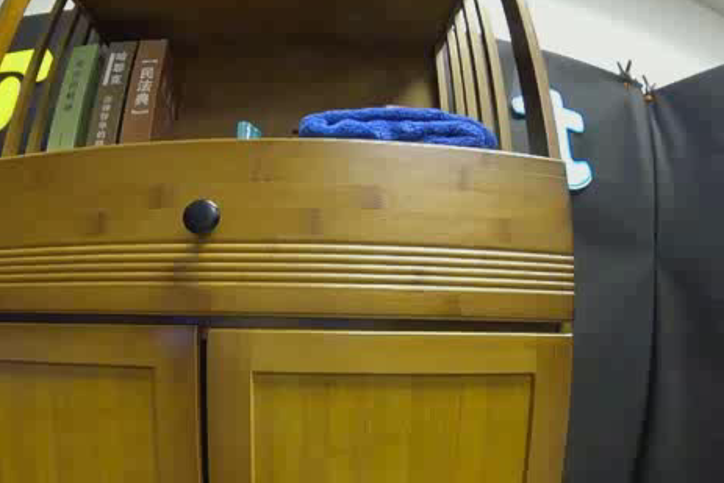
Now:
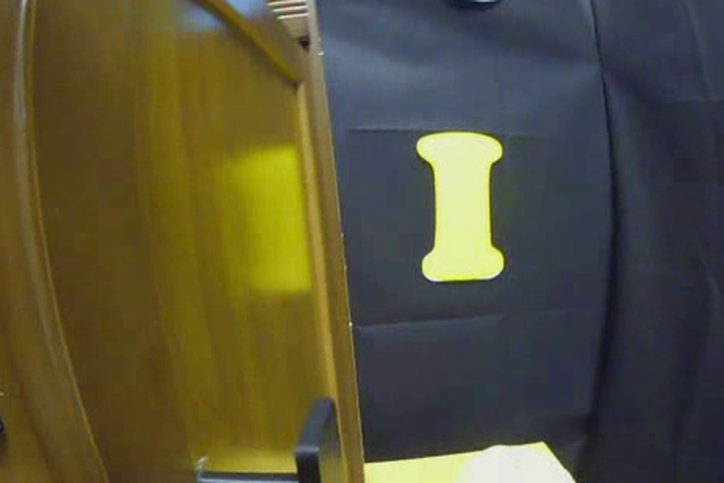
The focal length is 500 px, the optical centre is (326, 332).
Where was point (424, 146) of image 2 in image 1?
hidden
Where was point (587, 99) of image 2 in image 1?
[639, 288]
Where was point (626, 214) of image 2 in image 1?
[658, 398]
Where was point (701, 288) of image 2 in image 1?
[721, 467]
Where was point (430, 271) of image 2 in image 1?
hidden
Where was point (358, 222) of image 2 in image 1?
hidden
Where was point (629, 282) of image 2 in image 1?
[654, 459]
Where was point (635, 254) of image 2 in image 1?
[663, 434]
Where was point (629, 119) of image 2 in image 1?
[674, 311]
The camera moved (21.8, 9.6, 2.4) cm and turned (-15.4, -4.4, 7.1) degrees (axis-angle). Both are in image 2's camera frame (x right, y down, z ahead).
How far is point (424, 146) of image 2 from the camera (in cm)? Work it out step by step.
Same point in image 1: hidden, so can't triangulate
Depth by eye ≈ 84.1 cm
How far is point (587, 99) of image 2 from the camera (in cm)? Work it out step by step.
Same point in image 1: (639, 288)
Lens distortion: too large to triangulate
Depth by eye ≈ 83.7 cm
